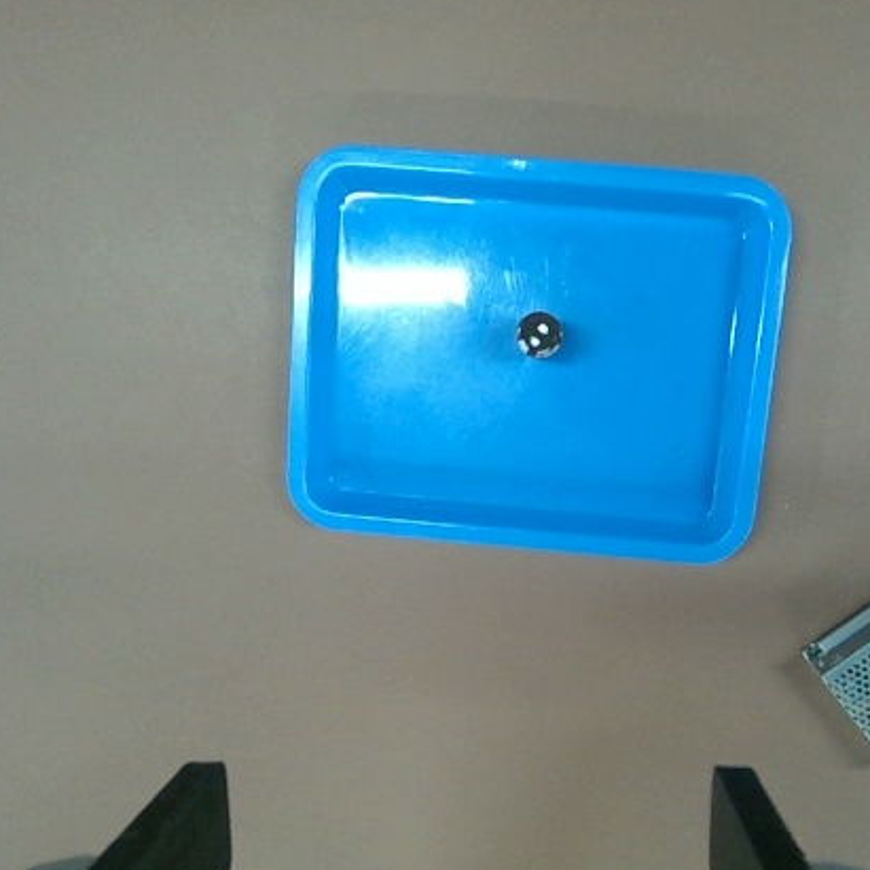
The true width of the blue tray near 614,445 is 33.0 cm.
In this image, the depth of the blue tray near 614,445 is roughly 59.9 cm.
